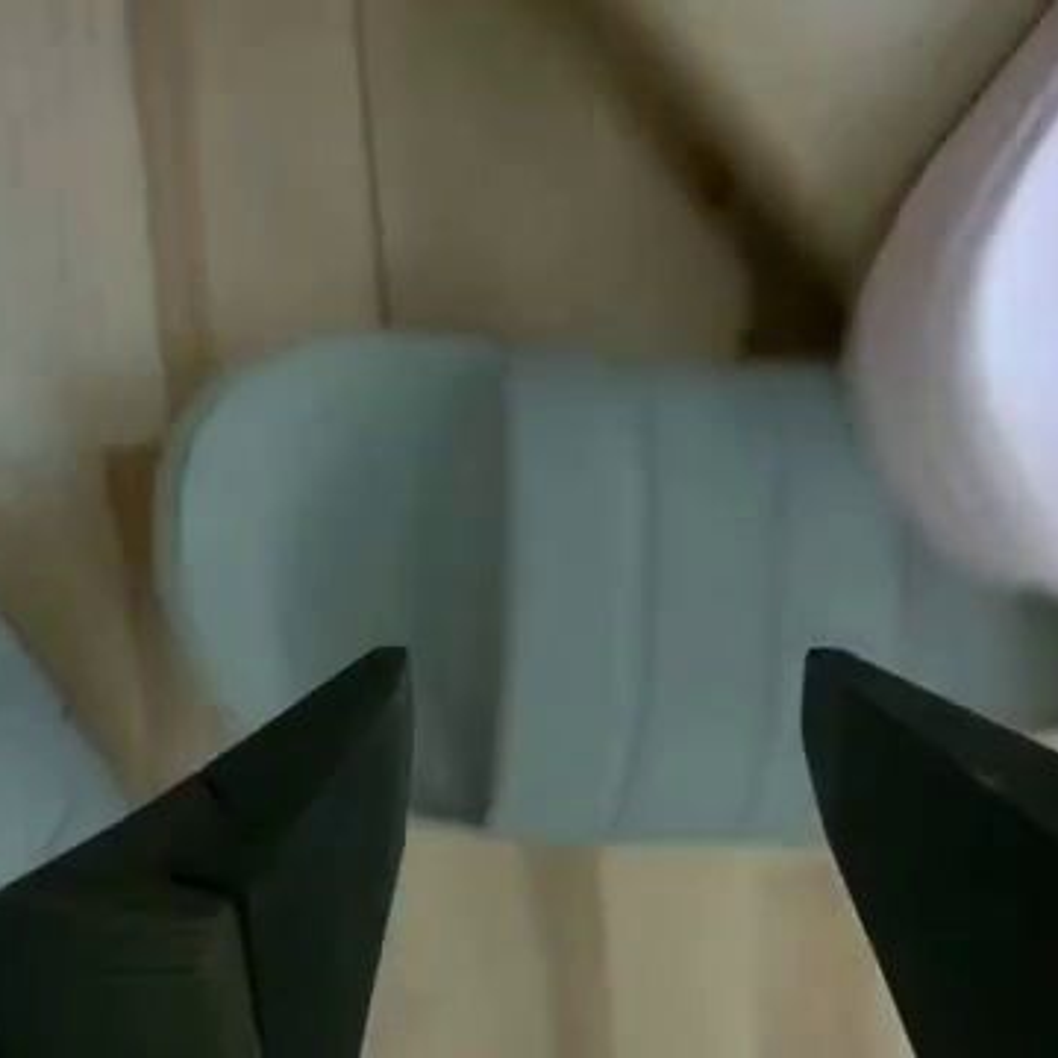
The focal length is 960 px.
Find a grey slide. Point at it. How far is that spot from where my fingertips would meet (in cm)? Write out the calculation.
Where the fingertips would meet: pixel (634, 685), depth ~ 10.9 cm
Grey slide: pixel (568, 518), depth ~ 17.3 cm
Ahead = object depth - fingertip depth = 17.3 - 10.9 = 6.4 cm
Right of the fingertips ~ -0.6 cm
Down from the fingertips ~ -1.9 cm
Distance = sqrt(ahead**2 + right**2 + down**2) = sqrt(6.4**2 + (-0.6)**2 + (-1.9)**2) = 6.7 cm
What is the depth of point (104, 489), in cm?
18.9
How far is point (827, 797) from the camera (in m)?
0.098
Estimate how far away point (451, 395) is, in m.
0.182
